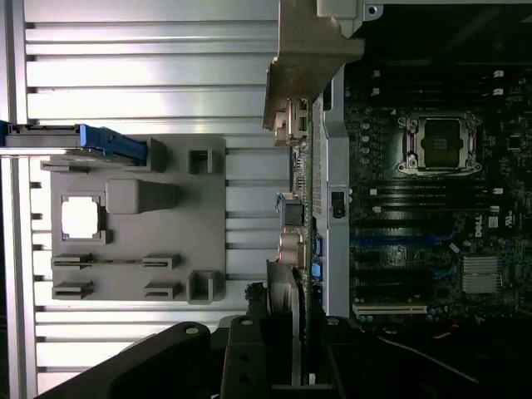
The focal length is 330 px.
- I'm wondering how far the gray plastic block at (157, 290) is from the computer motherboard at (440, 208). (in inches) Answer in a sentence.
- My estimate is 14.0 in.
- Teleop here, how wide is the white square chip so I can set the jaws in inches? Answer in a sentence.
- I'd estimate 1.8 in.
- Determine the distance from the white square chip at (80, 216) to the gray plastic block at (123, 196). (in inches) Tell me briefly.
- Close to 6.6 in.
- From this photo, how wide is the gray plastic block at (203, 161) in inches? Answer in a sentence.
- I'd estimate 1.3 in.
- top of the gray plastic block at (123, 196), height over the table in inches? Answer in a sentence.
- It reaches 5.8 in.
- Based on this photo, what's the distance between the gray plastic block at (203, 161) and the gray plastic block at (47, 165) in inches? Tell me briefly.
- approx 6.9 in
